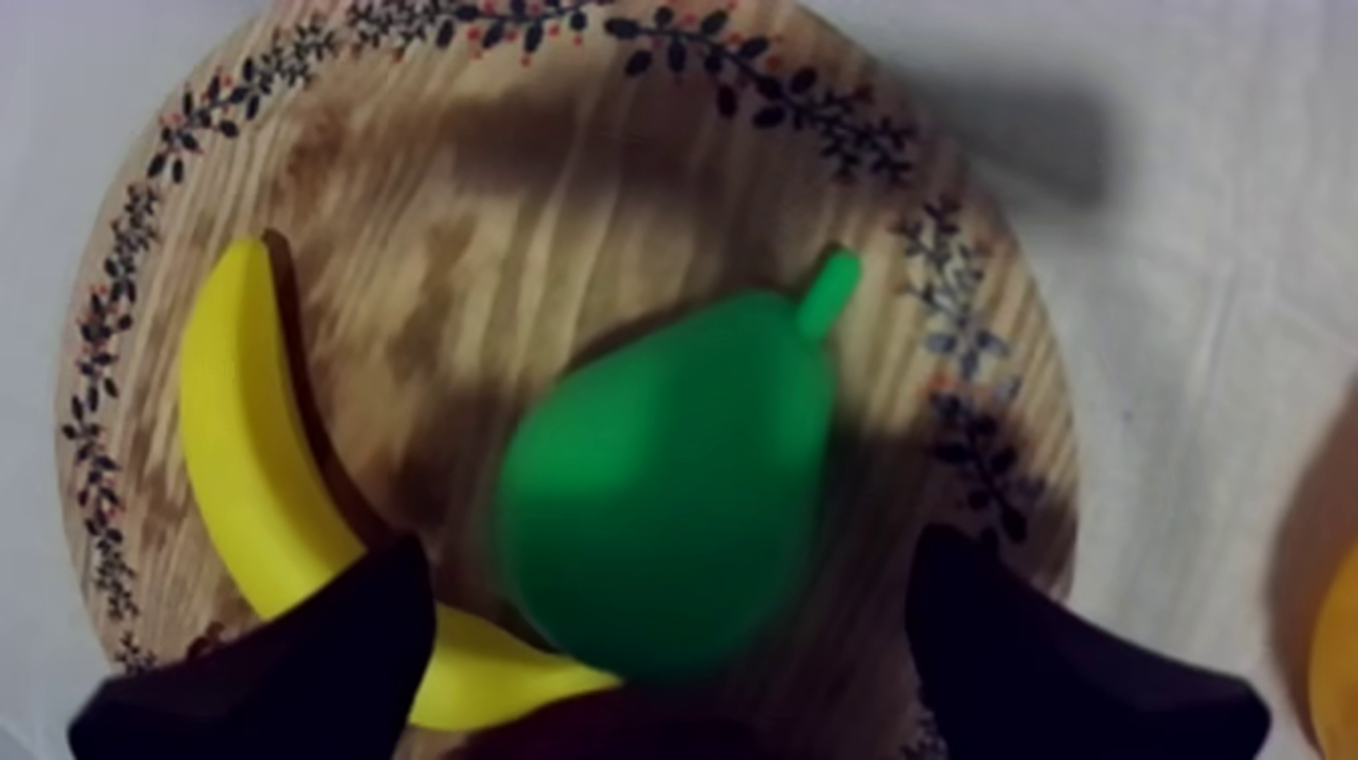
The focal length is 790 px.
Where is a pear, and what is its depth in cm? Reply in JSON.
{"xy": [667, 488], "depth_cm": 13.4}
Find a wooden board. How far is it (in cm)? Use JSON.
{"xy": [568, 184], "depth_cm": 18.1}
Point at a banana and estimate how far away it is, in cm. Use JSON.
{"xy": [243, 467], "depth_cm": 16.3}
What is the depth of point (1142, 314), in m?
0.174
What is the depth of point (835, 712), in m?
0.179
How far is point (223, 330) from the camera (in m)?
0.168
